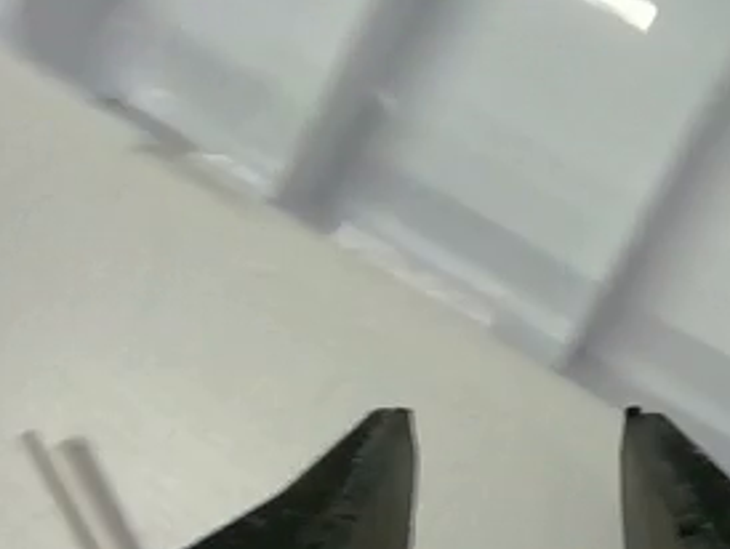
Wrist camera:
Checking: how far is the spot at (147, 281) from my camera right now?
(A) 12.1 inches
(B) 20.9 inches
=> (A)
please estimate depth for the spot at (334, 377)
(A) 52.9 inches
(B) 5.4 inches
(C) 11.5 inches
(D) 24.7 inches
=> (C)
Find the real distance, not the image one, between the spot at (507, 78) and the spot at (147, 281).
(A) 8.2 inches
(B) 4.6 inches
=> (B)
Please tell me the depth of the spot at (507, 78) as seen from the camera.
(A) 72.4 inches
(B) 38.1 inches
(C) 10.6 inches
(D) 20.1 inches
=> (C)
Report the depth value at the spot at (273, 270).
(A) 43.4 inches
(B) 11.7 inches
(C) 22.5 inches
=> (B)
Determine whether the spot at (81, 537) is located at a distance greater than 9 inches from the camera.
(A) Yes
(B) No
=> (A)
Find the depth of the spot at (334, 347).
(A) 11.5 inches
(B) 16.6 inches
=> (A)
